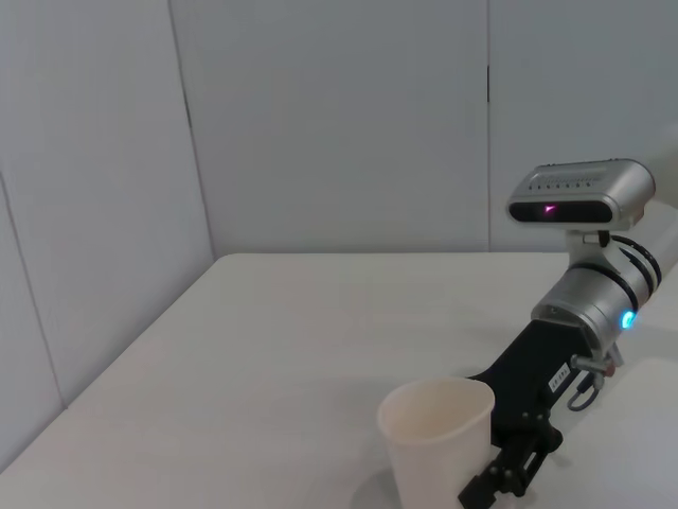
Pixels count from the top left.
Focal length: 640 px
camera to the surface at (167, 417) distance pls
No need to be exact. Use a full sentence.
Along the camera's viewing axis, the surface at (167, 417) is 55 cm out.
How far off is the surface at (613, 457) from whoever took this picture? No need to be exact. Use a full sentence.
The camera is separated from the surface at (613, 457) by 47 cm.
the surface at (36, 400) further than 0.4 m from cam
Yes
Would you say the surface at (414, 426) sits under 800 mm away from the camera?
Yes
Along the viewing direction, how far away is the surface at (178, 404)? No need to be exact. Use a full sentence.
The surface at (178, 404) sits 57 cm from the camera.
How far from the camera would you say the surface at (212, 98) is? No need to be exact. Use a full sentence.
In camera coordinates, the surface at (212, 98) has a depth of 85 cm.
